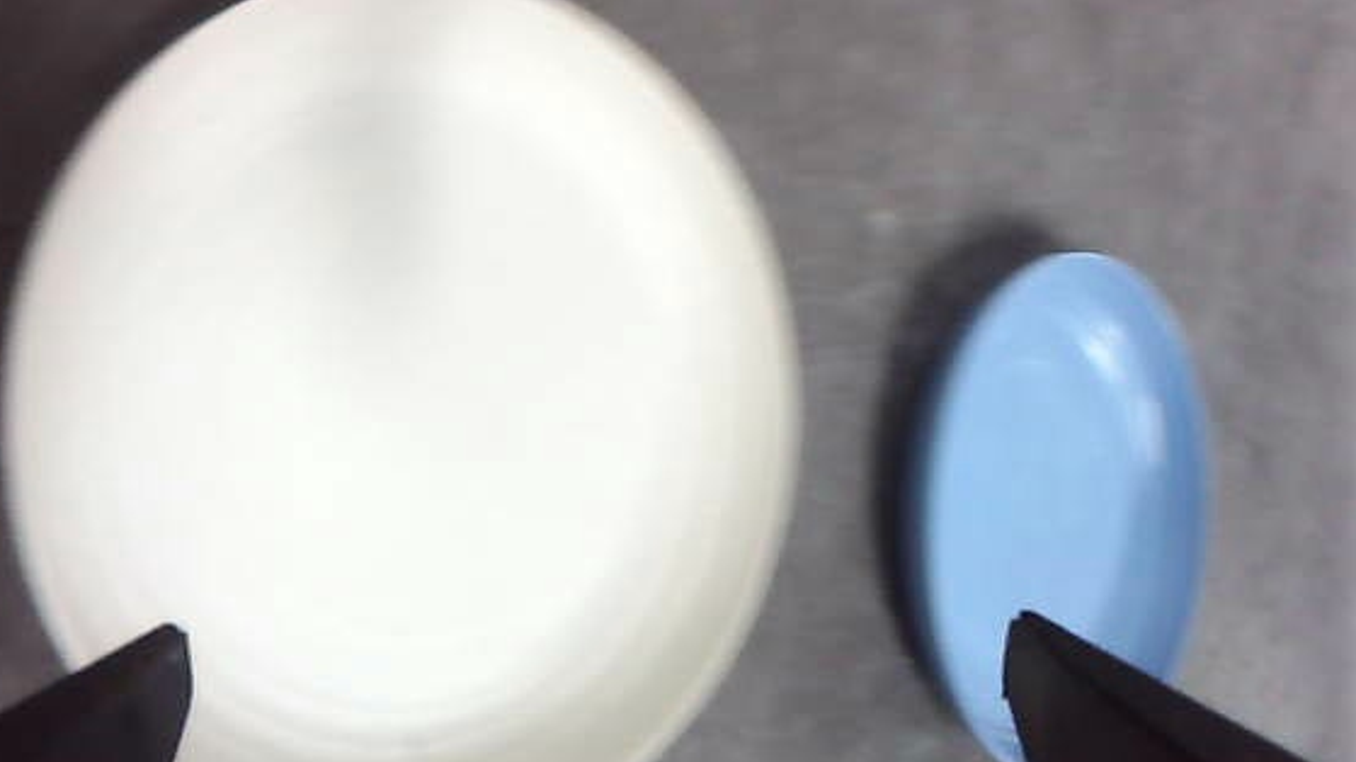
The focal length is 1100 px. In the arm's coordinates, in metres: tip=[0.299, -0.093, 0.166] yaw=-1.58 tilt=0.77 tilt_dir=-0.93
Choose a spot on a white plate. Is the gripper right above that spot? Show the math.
White plate: pixel (399, 394)
Spot straight below the gripper: (196, 568)
Error right in the picture: about 0.047 m
Error up in the picture: about 0.038 m
Picture right, in the arm's axes = (cos(yaw), sin(yaw)) = (cos(-1.58), sin(-1.58)) = (-0.009, -1.000)
Picture up, in the arm's axes = (-sin(yaw), cos(yaw)) = (1.000, -0.009)
Move = error right * picture right + error up * picture up = 0.047 * (-0.009, -1.000) + 0.038 * (1.000, -0.009) = (0.038, -0.047) m
Goal = tip + move = (0.299, -0.093) + (0.038, -0.047) = (0.337, -0.140) m
Distance to move = sqrt(0.038^2 + (-0.047)^2) = 0.060 m
Lined up (within 0.02 m)? 0.060 >= 0.02, so no
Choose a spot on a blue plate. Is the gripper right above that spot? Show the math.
Blue plate: pixel (1061, 503)
Spot straight below the gripper: (196, 568)
Error right in the picture: about 0.337 m
Error up in the picture: about 0.005 m
Picture right, in the arm's axes = (cos(yaw), sin(yaw)) = (cos(-1.58), sin(-1.58)) = (-0.009, -1.000)
Picture up, in the arm's axes = (-sin(yaw), cos(yaw)) = (1.000, -0.009)
Move = error right * picture right + error up * picture up = 0.337 * (-0.009, -1.000) + 0.005 * (1.000, -0.009) = (0.002, -0.337) m
Goal = tip + move = (0.299, -0.093) + (0.002, -0.337) = (0.301, -0.430) m
Distance to move = sqrt(0.002^2 + (-0.337)^2) = 0.337 m
Lined up (within 0.02 m)? 0.337 >= 0.02, so no
